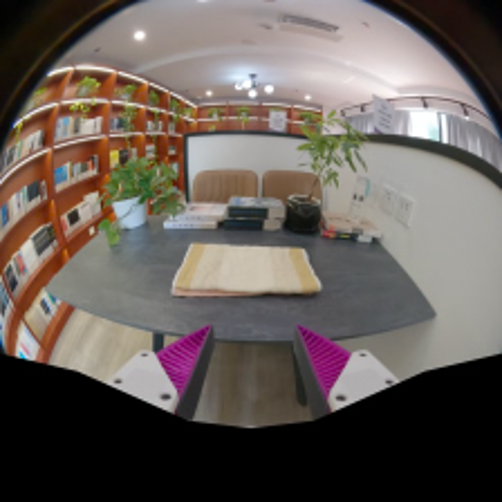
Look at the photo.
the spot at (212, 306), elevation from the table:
0 mm
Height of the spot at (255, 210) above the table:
72 mm
